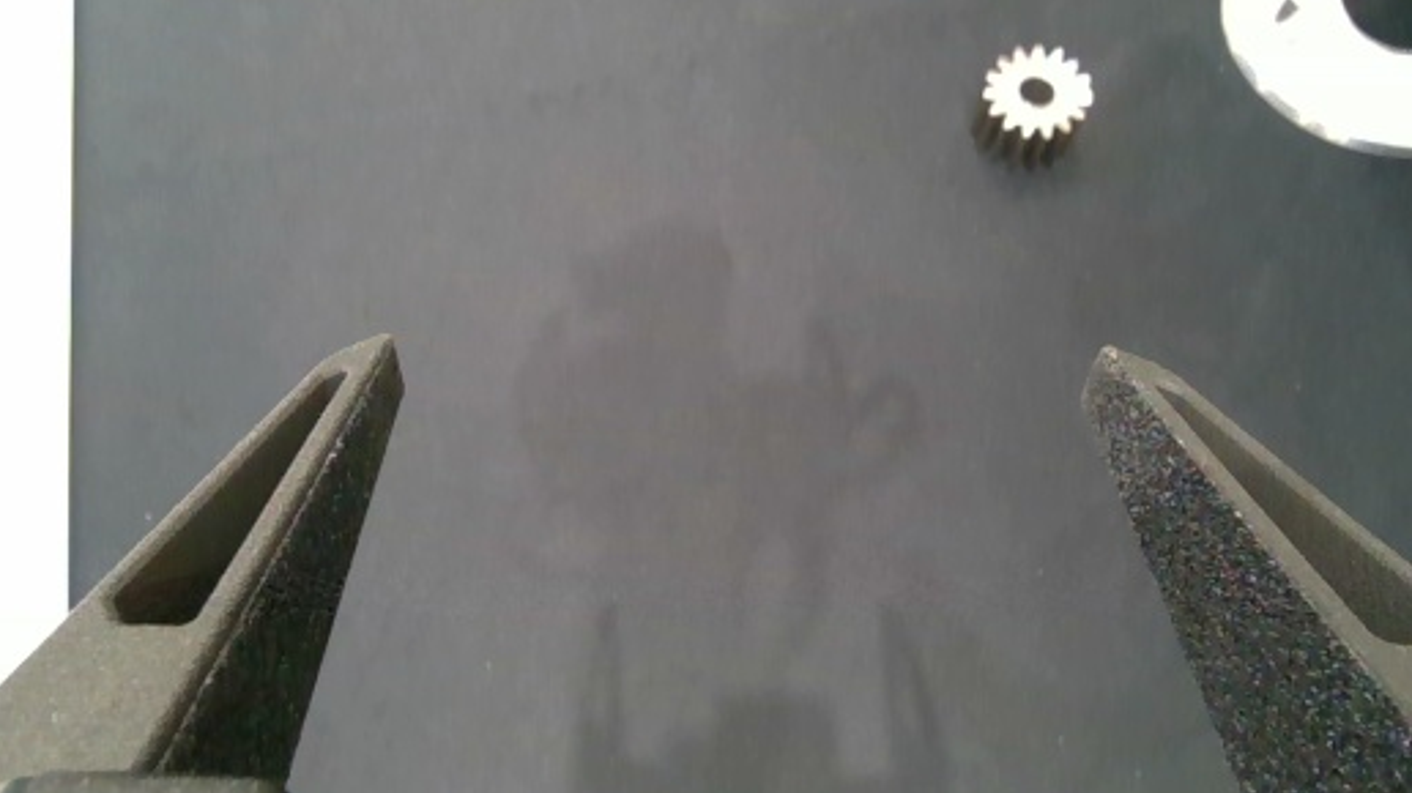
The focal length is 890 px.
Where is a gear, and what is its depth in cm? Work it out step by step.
Location: (1038, 97)
Endpoints: (982, 91), (1083, 118)
Size in the image = √((1083 - 982)² + (118 - 91)²) = 105 px
Physical size ≈ 4.1 cm
Distance = focal length · physical size / size in the image = 890 · 4.1 / 105 = 34.8 cm
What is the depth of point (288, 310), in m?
0.396
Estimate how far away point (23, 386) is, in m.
0.396
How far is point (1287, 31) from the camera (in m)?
0.383
